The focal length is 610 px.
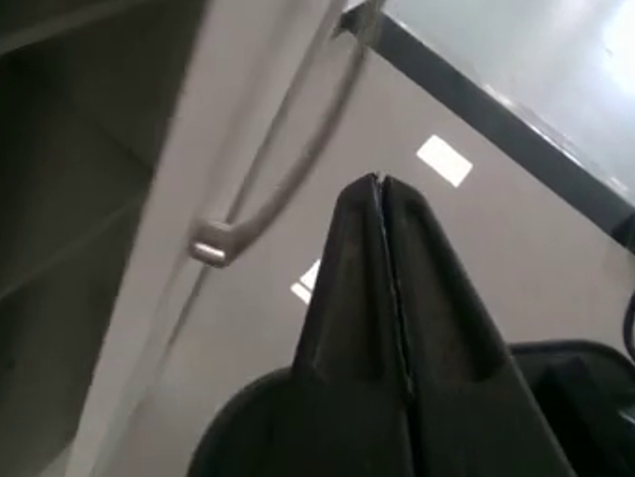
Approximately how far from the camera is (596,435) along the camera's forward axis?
0.24 meters

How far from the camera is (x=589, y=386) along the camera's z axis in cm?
24.9

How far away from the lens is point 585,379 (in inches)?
9.88

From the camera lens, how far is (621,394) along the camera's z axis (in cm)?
25.2
